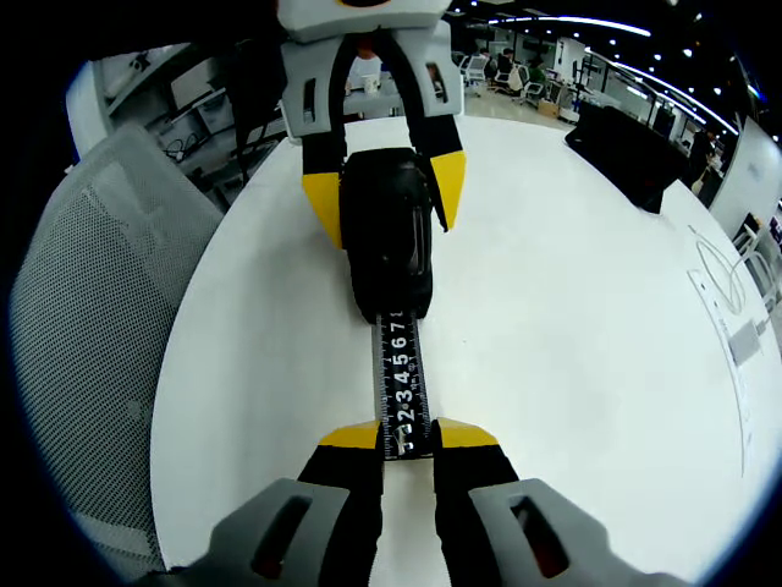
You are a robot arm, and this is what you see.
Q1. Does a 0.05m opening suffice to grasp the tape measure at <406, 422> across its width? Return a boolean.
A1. True

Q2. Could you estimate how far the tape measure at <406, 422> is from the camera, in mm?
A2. 115mm.

